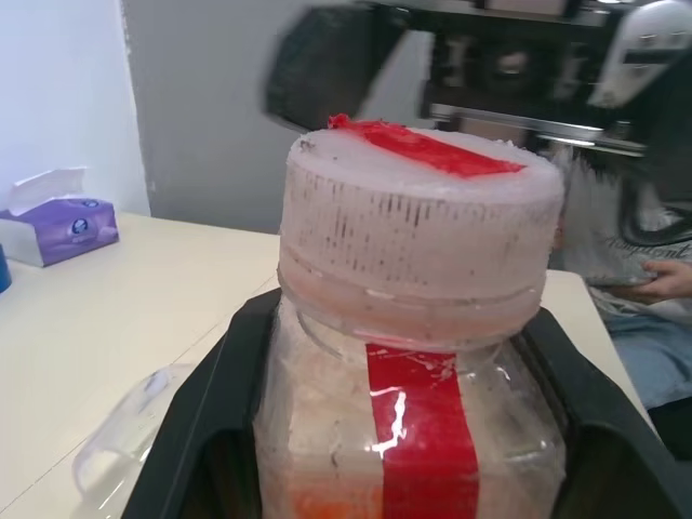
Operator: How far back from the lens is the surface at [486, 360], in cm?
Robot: Approx. 6.7 centimetres.
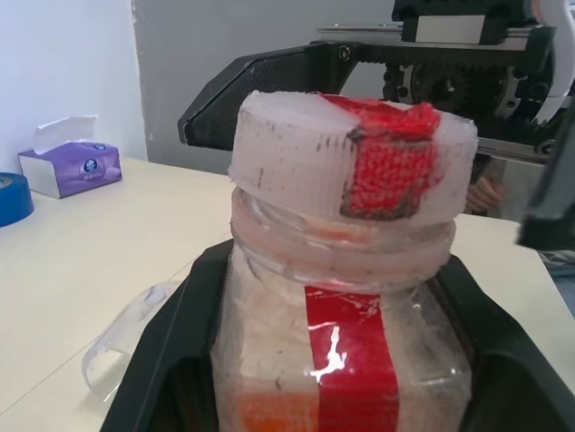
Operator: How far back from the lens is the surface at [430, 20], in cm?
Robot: Approx. 11.0 centimetres.
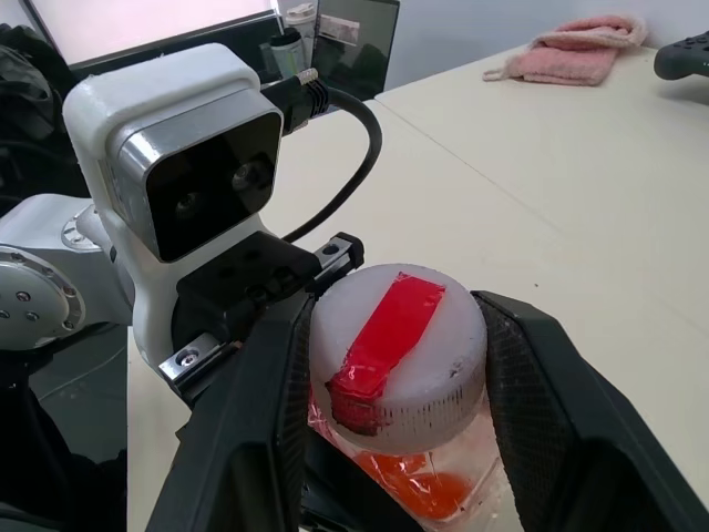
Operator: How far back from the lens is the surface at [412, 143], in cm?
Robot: Approx. 56.1 centimetres.
